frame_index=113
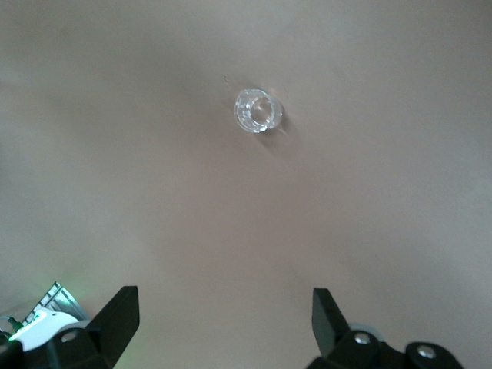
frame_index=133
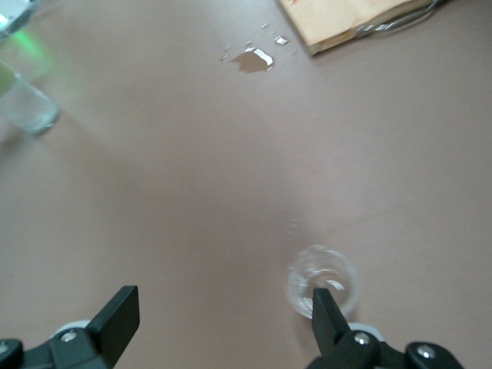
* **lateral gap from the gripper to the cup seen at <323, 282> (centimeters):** right by 8
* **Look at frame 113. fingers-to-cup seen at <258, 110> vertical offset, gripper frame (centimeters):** up by 13
